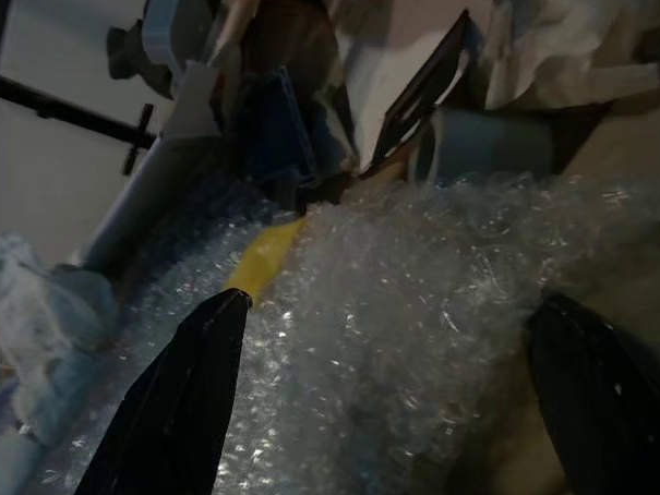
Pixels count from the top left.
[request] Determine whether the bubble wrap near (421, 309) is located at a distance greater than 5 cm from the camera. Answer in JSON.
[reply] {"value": true}
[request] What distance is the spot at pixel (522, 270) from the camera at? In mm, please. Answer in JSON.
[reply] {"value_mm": 95}
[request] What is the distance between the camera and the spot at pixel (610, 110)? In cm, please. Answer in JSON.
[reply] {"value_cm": 10.9}
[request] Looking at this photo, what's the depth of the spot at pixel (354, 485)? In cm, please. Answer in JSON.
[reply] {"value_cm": 10.1}
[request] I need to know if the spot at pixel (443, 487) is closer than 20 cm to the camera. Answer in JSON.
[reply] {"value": true}
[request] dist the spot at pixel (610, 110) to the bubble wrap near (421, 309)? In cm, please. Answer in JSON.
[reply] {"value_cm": 7.0}
